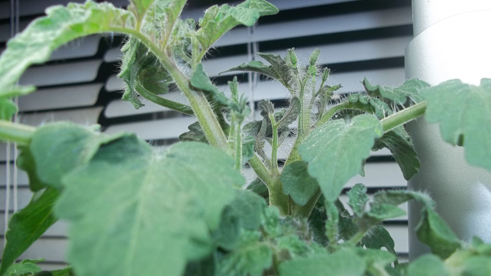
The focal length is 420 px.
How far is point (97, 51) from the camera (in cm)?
52.5
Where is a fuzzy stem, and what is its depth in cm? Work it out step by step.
Pixel: (190, 94)
Edges: (125, 28), (226, 147)
Size in the image = √((226 - 125)² + (147 - 28)²) = 156 px
Physical size ≈ 7.8 cm
Distance = focal length · physical size / size in the image = 420 · 7.8 / 156 = 21.0 cm
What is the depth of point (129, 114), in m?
0.514
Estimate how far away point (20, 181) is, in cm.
54.7
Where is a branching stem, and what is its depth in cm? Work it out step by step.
Pixel: (404, 116)
Edges: (382, 127), (426, 105)
Size in the image = √((426 - 382)² + (127 - 105)²) = 49 px
Physical size ≈ 2.4 cm
Distance = focal length · physical size / size in the image = 420 · 2.4 / 49 = 20.6 cm
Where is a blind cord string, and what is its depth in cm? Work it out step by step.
Pixel: (251, 74)
Edges: (252, 26), (252, 119)
Size in the image = 119 - 26 = 93 px
Physical size ≈ 10.2 cm
Distance = focal length · physical size / size in the image = 420 · 10.2 / 93 = 46.1 cm
